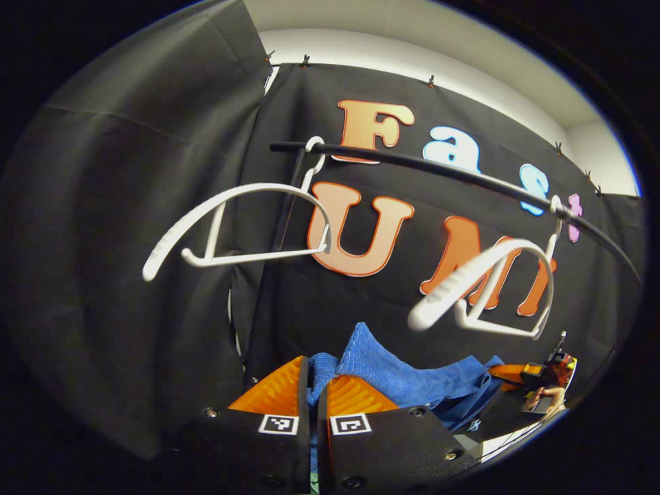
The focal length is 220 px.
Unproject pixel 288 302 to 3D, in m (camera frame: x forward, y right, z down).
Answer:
(0.788, -0.154, 0.232)

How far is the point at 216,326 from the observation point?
71.9 centimetres

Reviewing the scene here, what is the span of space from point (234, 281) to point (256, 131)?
0.665 m

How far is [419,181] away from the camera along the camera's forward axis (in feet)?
2.059

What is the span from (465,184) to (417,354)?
0.707m

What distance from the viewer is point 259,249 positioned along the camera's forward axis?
0.759 m

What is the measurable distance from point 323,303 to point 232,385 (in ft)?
2.416

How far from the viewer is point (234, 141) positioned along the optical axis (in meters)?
0.602

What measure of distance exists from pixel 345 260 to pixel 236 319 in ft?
1.780

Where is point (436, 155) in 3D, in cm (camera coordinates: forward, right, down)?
(61.5, 36.3, -34.8)

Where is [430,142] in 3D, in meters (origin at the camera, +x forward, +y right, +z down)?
(0.615, 0.347, -0.405)

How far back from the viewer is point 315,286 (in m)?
0.745

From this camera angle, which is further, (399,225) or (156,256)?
(399,225)

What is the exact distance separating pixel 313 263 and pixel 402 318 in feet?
1.227

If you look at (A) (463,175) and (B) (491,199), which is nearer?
(A) (463,175)

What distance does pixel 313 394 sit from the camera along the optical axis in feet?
0.287

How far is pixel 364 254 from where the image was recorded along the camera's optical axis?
26.83 inches

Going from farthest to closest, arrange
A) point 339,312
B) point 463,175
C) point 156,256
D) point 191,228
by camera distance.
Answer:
point 339,312, point 191,228, point 463,175, point 156,256

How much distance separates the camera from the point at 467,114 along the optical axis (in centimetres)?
58.0

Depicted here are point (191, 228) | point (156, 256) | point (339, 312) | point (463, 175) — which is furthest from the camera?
point (339, 312)

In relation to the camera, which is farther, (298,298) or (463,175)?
(298,298)

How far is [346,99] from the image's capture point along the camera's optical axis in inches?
25.13

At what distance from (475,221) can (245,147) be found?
2.775 feet
